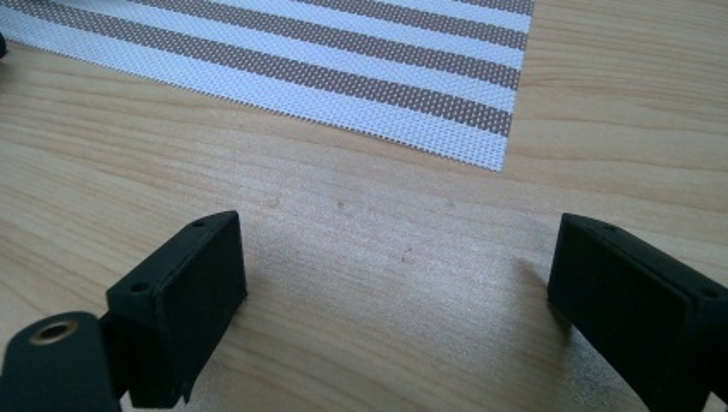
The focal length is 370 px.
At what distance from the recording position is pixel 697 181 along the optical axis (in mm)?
118

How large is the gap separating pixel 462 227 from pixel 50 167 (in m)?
0.133

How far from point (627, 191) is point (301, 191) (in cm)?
10.2

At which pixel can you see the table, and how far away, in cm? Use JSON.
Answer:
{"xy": [361, 225], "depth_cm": 11.1}

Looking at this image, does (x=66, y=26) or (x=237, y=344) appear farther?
(x=66, y=26)

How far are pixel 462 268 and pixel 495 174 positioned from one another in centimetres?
3.5

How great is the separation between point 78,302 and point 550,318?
0.414 feet

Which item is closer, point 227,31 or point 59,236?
point 59,236

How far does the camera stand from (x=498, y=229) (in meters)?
0.110

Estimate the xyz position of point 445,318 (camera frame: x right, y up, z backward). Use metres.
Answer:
(0.022, -0.030, -0.098)

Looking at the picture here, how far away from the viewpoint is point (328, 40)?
0.491 feet

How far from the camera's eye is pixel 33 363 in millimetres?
49

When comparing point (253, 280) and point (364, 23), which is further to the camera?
point (364, 23)

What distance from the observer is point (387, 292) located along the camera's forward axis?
0.101m

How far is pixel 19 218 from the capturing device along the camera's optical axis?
4.41 inches

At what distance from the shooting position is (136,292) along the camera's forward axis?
0.190 ft

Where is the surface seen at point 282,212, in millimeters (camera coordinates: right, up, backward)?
(-24, -2, -113)

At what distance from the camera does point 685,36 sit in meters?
0.151
